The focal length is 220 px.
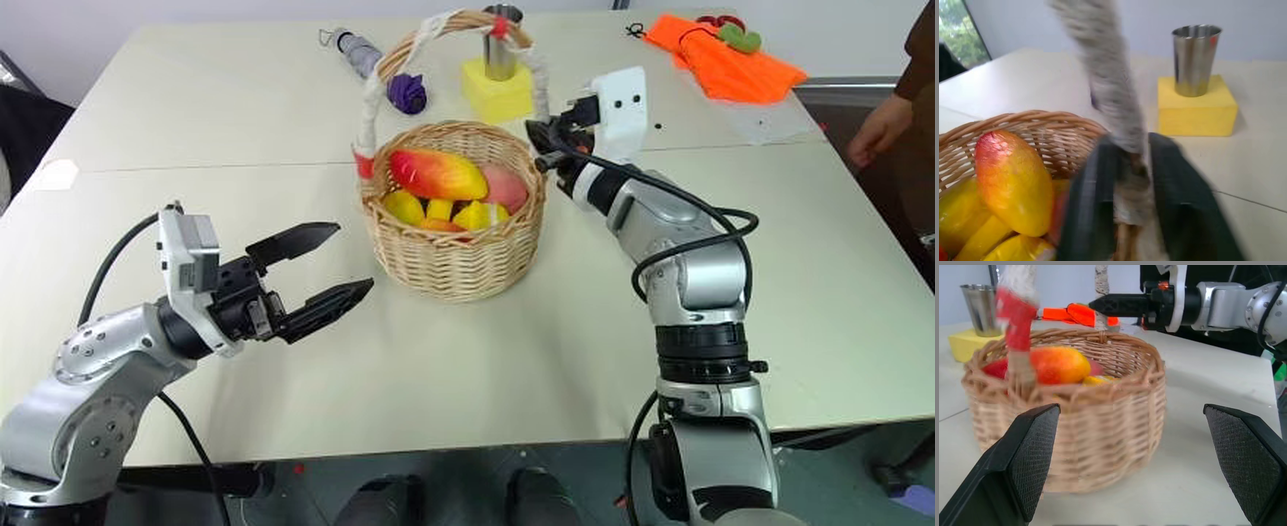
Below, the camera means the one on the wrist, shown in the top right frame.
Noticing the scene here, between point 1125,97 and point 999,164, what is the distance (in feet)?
0.455

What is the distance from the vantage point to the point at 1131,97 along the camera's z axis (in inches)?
2.77

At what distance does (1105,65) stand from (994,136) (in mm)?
157

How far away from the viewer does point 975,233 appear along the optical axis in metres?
0.179

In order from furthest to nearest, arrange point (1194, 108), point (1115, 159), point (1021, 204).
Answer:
1. point (1194, 108)
2. point (1021, 204)
3. point (1115, 159)

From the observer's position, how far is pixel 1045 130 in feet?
0.710

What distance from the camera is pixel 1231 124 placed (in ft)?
0.914

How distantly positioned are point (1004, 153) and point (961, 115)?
1.241 feet

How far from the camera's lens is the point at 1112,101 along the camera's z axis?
6.8cm

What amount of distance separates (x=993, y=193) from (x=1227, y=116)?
276 millimetres

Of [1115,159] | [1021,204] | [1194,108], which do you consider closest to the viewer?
[1115,159]

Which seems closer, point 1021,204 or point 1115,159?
point 1115,159

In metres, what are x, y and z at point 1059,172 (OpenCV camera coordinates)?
(-0.056, 0.046, 0.237)

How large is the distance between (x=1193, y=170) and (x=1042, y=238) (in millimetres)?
147

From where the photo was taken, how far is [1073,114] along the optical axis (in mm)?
204

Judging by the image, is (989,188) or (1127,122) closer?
(1127,122)

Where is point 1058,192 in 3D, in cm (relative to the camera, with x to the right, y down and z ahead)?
(-4.7, 5.7, 19.7)

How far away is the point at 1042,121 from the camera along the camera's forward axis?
0.210 meters

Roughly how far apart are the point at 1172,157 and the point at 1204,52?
243mm

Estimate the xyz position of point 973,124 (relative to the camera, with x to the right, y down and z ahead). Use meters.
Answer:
(-0.129, -0.006, 0.201)

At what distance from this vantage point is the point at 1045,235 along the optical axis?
0.169 m

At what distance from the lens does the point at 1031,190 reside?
16.3 cm

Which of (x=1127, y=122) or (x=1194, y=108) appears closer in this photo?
(x=1127, y=122)
